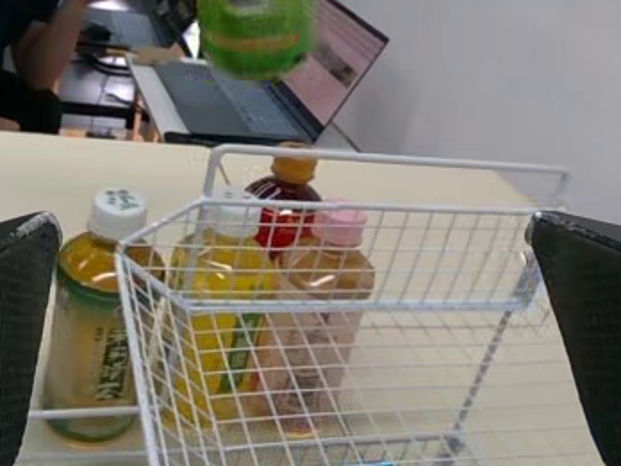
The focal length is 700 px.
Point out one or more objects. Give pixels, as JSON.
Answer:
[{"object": "laptop", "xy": [243, 102]}]

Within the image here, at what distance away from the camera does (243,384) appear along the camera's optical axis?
405 mm

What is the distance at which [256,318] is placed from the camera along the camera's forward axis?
1.223 ft

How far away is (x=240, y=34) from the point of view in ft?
0.995

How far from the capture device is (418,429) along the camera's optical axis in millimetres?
463

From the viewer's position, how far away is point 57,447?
1.298ft

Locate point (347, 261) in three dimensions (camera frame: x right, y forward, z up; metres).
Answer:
(0.019, 0.388, -0.015)

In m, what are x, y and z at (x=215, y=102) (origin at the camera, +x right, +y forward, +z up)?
(-0.165, 1.175, 0.223)

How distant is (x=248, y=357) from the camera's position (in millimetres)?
392

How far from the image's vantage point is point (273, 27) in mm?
304

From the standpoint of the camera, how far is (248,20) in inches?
11.74

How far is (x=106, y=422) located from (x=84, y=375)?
3.6 cm

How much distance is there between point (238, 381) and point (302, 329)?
0.162ft
